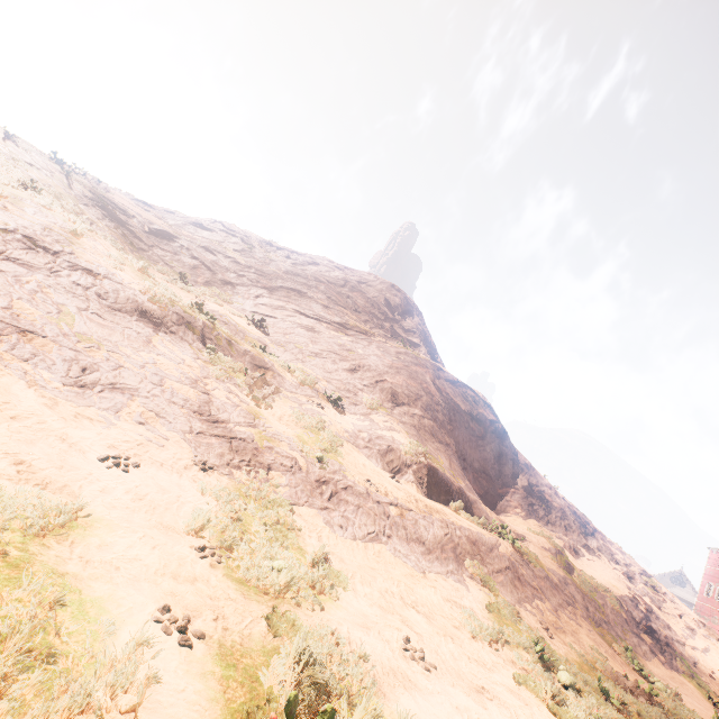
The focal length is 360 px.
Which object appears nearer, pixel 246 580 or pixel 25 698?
pixel 25 698

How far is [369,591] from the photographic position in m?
6.65

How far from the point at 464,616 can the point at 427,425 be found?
11127mm

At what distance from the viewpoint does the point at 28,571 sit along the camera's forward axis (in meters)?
3.29

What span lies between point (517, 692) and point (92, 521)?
23.8 ft

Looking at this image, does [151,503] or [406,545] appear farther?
[406,545]

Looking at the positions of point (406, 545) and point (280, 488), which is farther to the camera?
point (406, 545)

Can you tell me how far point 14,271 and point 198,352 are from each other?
4625 mm

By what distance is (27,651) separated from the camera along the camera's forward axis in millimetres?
2484

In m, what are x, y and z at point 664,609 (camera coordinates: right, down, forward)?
(17.98, 14.73, 21.19)

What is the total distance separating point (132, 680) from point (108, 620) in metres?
0.75

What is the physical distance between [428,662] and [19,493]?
6028 millimetres

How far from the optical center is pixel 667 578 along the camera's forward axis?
6681cm

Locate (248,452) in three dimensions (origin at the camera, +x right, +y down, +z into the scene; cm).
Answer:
(-272, 228, 884)

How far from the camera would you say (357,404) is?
16.5 meters

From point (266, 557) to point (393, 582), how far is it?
336cm

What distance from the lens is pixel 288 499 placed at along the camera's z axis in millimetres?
8414

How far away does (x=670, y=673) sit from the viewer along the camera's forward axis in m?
14.5

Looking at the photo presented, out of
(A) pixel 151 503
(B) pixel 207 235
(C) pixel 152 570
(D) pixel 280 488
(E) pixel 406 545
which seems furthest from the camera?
(B) pixel 207 235

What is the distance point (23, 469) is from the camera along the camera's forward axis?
15.5 feet

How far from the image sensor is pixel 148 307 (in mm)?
10953

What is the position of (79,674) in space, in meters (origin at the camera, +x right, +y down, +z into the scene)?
(-2.06, 2.31, 2.64)

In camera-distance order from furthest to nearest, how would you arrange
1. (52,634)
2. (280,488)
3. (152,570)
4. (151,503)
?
(280,488) → (151,503) → (152,570) → (52,634)
